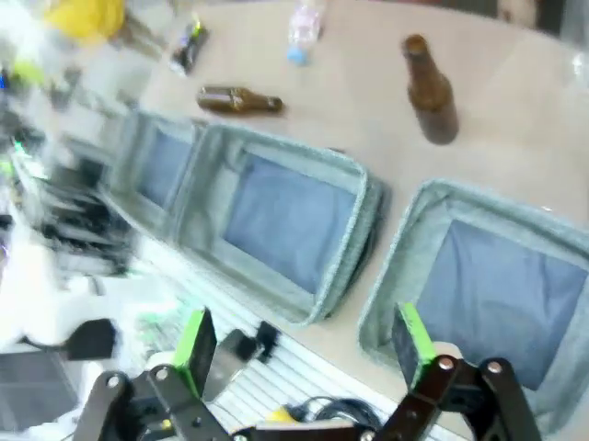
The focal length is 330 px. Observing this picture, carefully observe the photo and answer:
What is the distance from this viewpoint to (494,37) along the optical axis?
38.3 centimetres

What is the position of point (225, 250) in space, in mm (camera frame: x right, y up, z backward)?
(-119, -39, -563)

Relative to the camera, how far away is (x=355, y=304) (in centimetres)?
45.2

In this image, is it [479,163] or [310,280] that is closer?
[479,163]

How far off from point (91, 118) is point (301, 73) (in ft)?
5.921

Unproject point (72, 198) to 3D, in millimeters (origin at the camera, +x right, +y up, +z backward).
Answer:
(-1430, 183, -1803)

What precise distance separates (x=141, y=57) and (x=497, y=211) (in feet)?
7.558

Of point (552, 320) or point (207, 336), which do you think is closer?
point (207, 336)

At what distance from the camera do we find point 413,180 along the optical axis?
0.431 m

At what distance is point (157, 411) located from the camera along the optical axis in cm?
9.6

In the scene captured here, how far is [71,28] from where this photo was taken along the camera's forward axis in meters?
1.493

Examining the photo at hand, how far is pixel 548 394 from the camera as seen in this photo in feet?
0.896

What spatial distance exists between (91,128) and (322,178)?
193.5 cm

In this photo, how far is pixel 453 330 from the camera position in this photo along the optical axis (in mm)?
369

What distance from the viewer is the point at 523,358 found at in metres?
0.314

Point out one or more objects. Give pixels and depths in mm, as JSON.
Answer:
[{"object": "Can basket", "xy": [442, 197], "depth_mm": 377}]

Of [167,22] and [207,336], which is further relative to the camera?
[167,22]

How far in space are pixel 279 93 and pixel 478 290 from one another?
0.461 m
